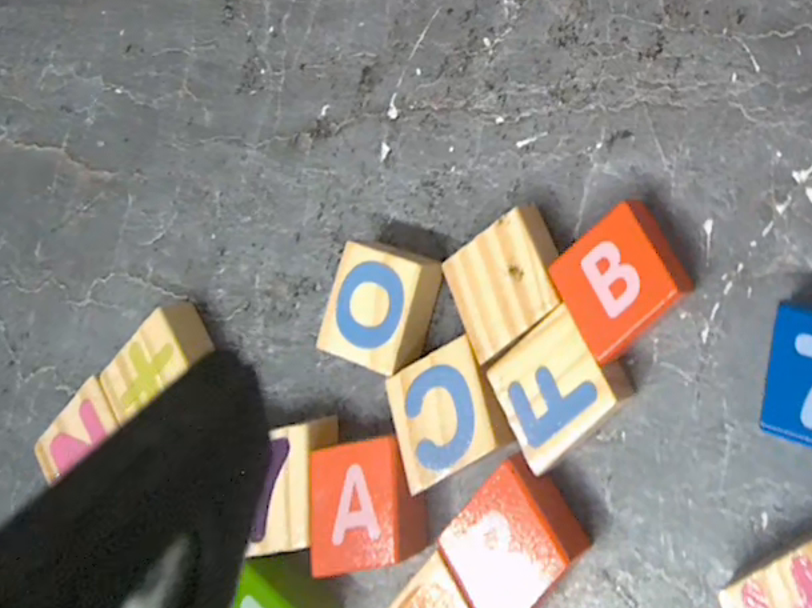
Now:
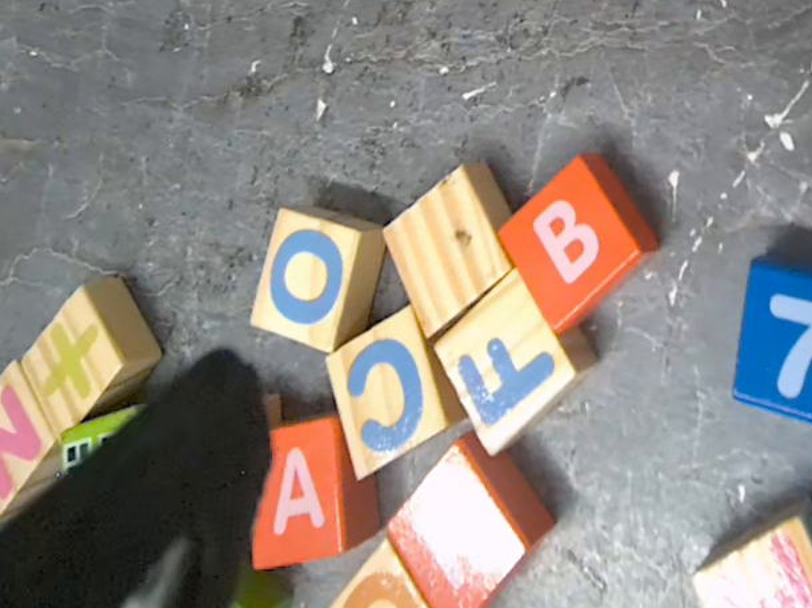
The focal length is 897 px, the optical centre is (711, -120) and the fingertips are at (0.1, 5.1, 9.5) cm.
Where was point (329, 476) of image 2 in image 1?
[385, 492]
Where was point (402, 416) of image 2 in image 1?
[454, 437]
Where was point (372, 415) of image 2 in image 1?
[427, 435]
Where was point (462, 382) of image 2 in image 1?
[511, 407]
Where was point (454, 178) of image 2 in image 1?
[507, 218]
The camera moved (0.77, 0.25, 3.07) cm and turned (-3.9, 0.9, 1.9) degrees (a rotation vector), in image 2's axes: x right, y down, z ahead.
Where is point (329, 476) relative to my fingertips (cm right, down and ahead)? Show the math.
In image 1: (385, 492)
Lens distortion: small
Corrected for the turn = (385, 492) rotated by (3.9, -0.9, -1.9) degrees = (402, 420)
Parallax in x = 402 - 329 = 73 px
Pixels from centre = 402 - 711 = -309 px
Depth = (focal length * move right - pixels from centre * move ahead) / parallax = (897 * 0.77 - (-309) * 3.07) / 73 = (690.69 - (-948.63)) / 73 = 1639.32 / 73 = 22.5 cm
Right of the camera: about -9.6 cm
Down from the camera: about 14.0 cm
Offset = (right, down, depth) - fingertips = (-9.6, 14.0, 22.5) - (0.1, 5.1, 9.5) = (-9.7, 8.9, 13.0) cm
Between the fingers? no
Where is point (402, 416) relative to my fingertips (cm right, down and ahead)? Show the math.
In image 1: (454, 437)
Lens distortion: small
Corrected for the turn = (454, 437) rotated by (3.9, -0.9, -1.9) degrees = (466, 366)
Parallax in x = 466 - 402 = 64 px
Pixels from centre = 466 - 711 = -245 px
Depth = (focal length * move right - pixels from centre * move ahead) / parallax = (897 * 0.77 - (-245) * 3.07) / 64 = (690.69 - (-752.15)) / 64 = 1442.84 / 64 = 22.5 cm
Right of the camera: about -7.7 cm
Down from the camera: about 12.5 cm
Offset = (right, down, depth) - fingertips = (-7.7, 12.5, 22.5) - (0.1, 5.1, 9.5) = (-7.8, 7.4, 13.0) cm
Between the fingers? no
